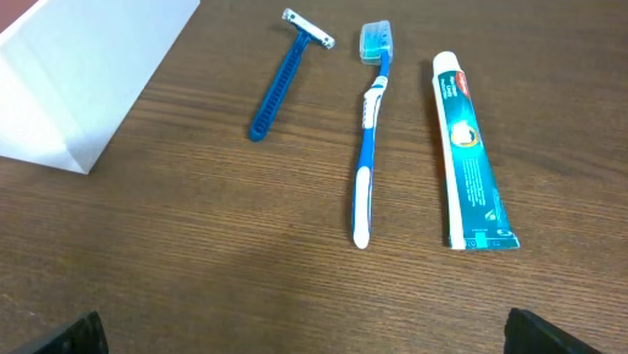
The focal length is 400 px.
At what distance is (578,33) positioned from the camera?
336mm

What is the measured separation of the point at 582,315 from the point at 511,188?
77 mm

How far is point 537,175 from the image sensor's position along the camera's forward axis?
0.248 meters

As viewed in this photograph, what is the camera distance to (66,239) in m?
0.209

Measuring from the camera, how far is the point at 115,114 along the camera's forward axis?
25.0cm

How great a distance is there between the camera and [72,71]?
0.670 feet

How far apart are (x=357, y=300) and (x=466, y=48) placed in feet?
0.743

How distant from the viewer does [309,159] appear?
0.815 ft

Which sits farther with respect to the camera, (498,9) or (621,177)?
(498,9)

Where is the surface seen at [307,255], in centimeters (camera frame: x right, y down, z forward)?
(-0.4, 4.2, 21.0)

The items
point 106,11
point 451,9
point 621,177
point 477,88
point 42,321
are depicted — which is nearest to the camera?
point 42,321

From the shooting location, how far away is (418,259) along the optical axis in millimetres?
212

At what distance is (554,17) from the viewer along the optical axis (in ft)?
1.148

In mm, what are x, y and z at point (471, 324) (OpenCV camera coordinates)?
(76, 72, 193)

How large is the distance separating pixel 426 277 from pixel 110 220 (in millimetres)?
176

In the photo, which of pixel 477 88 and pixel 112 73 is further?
pixel 477 88

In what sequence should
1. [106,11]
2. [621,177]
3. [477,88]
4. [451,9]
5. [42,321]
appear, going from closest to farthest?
[42,321] < [106,11] < [621,177] < [477,88] < [451,9]

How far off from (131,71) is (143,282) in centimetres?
14.1

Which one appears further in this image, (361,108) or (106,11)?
(361,108)

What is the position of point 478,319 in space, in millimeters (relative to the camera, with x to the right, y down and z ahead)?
(80, 70, 195)

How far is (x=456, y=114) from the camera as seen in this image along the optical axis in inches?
9.83

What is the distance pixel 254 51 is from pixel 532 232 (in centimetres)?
22.7

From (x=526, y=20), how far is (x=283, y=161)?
255mm
